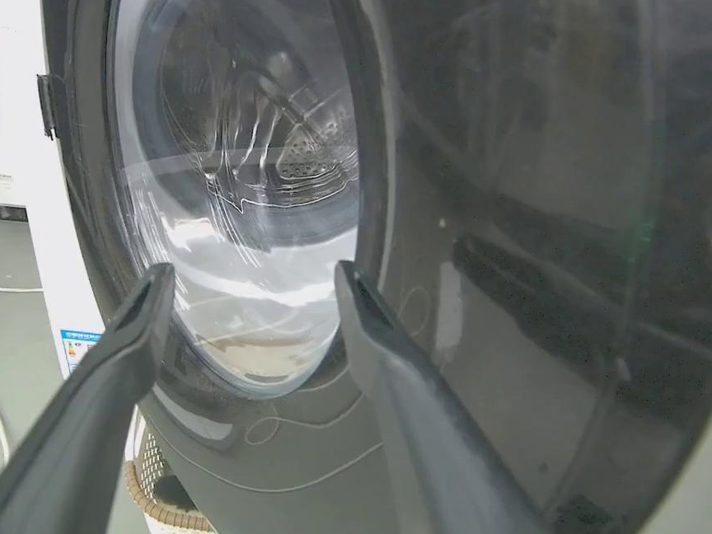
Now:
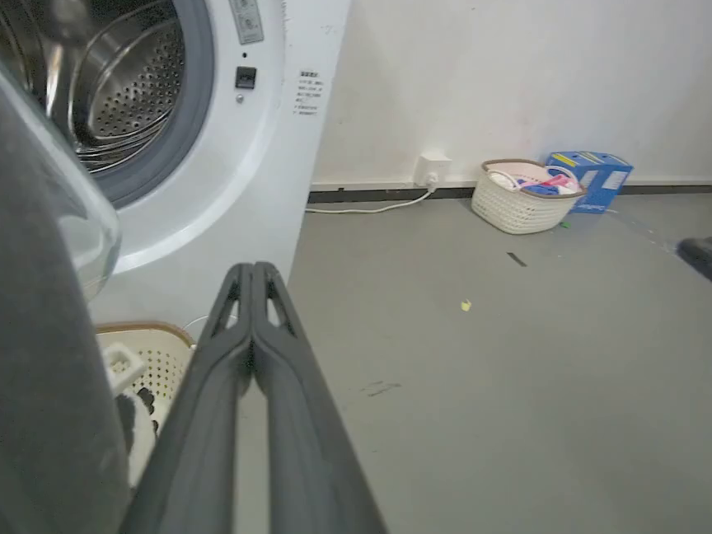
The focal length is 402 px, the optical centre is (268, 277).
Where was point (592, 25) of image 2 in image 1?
out of view
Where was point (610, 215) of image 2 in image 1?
out of view
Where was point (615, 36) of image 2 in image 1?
out of view
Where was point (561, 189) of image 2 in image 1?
out of view
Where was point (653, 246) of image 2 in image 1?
out of view
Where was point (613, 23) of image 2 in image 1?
out of view
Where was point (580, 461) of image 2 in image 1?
out of view
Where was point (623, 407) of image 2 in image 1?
out of view
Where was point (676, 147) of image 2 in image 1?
out of view
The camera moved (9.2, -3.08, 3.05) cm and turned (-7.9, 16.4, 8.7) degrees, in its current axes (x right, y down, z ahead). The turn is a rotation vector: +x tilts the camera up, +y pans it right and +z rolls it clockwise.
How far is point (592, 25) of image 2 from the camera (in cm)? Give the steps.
Same point in image 1: out of view, so can't triangulate
Depth by eye: about 106.8 cm
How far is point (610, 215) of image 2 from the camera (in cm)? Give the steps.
Same point in image 1: out of view, so can't triangulate
Depth by eye: about 144.2 cm
